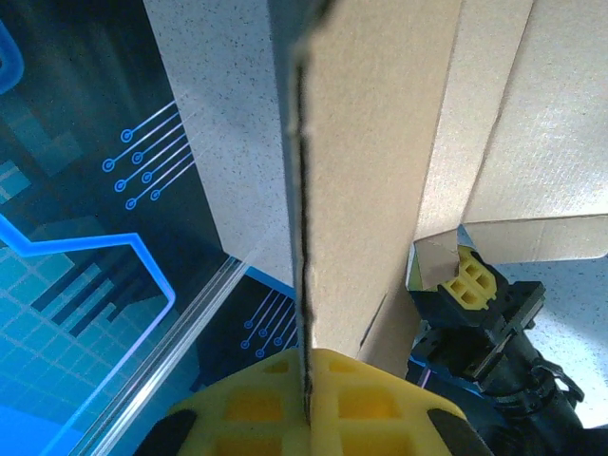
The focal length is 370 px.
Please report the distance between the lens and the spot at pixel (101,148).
43.8 centimeters
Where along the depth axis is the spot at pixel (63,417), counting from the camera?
57.2 centimeters
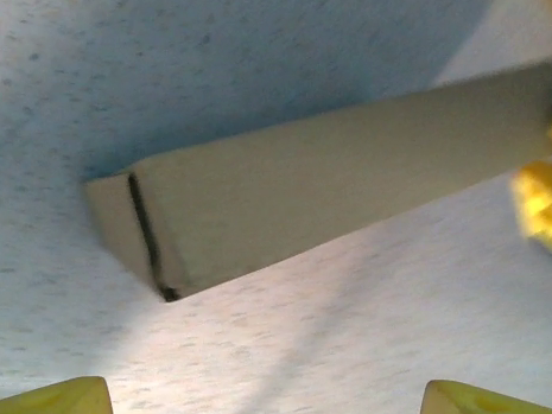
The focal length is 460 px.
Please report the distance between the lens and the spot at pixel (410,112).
16.9 centimeters
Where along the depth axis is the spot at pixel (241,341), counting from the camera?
31.0 centimeters
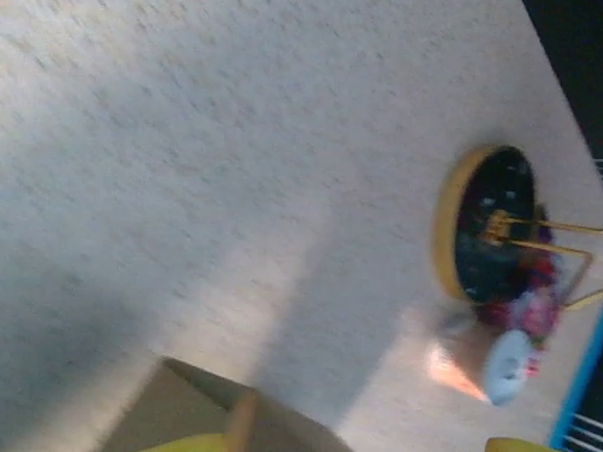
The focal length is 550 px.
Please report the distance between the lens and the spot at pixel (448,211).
47.2 centimeters
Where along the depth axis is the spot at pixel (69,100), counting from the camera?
28.1 centimeters
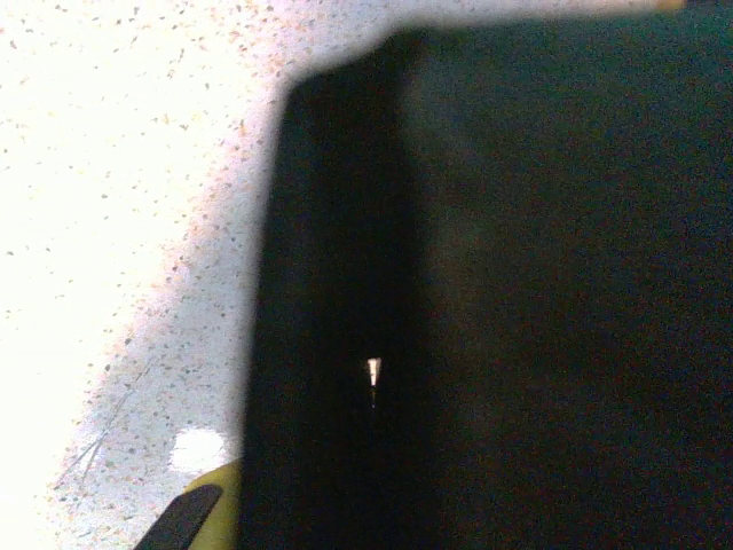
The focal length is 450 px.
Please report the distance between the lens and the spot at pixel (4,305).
23.3 centimeters
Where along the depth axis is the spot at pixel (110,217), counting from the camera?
24.0 centimeters
